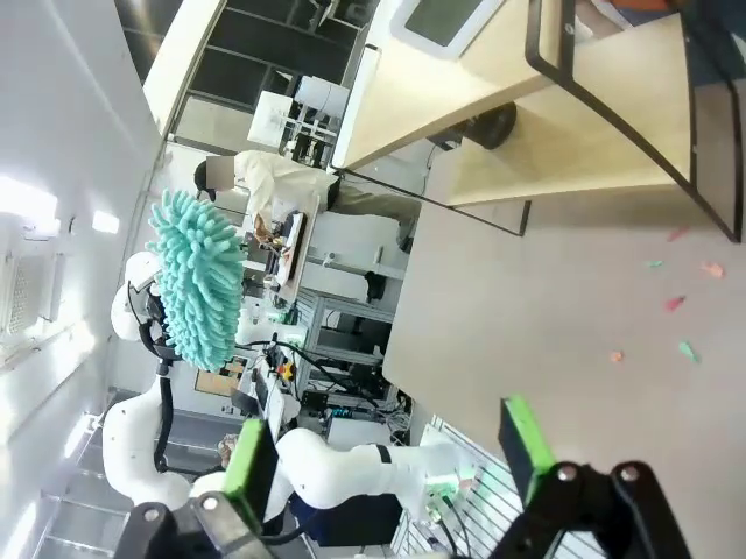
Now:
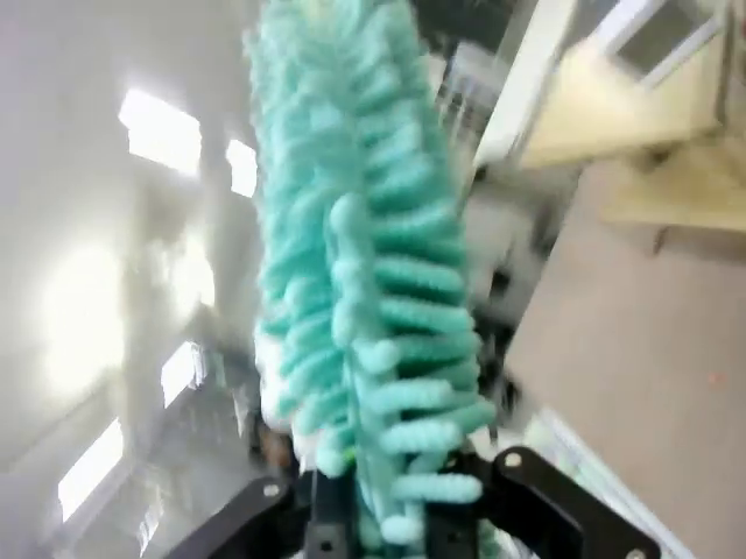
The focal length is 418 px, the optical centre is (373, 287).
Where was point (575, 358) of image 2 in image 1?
[454, 354]
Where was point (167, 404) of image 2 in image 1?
[69, 462]
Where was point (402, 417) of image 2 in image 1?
moved
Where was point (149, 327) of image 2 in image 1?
[33, 386]
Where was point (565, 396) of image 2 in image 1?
[451, 397]
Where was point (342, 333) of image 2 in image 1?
moved
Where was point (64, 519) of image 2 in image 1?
out of view
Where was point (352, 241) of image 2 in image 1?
moved
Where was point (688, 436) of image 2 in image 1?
[597, 424]
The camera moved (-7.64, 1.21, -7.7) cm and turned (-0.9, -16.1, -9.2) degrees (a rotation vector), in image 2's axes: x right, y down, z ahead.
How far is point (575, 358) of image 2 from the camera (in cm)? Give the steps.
Same point in image 1: (454, 354)
Lens distortion: too large to triangulate
Depth by eye ≈ 81.7 cm
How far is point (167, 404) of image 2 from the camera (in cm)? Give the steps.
Same point in image 1: (69, 462)
Lens distortion: too large to triangulate
Depth by eye ≈ 396.3 cm
